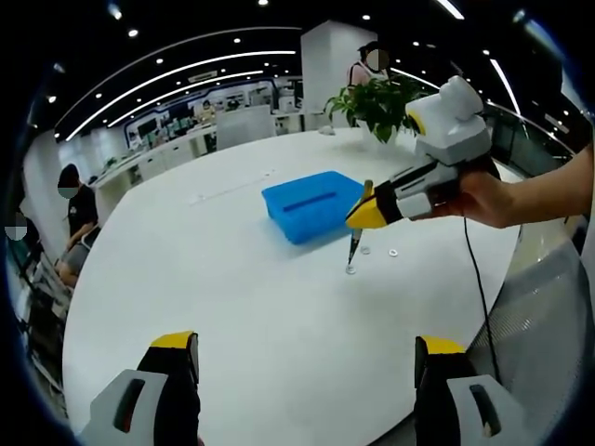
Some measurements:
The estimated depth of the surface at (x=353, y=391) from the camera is 15.1 centimetres.
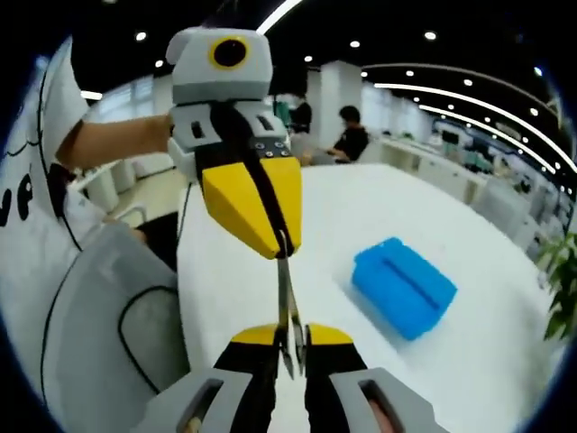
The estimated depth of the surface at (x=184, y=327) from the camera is 22.2 centimetres.
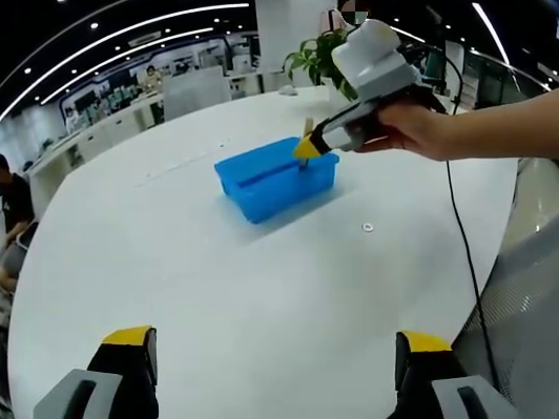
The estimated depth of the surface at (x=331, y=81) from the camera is 61.5 centimetres.
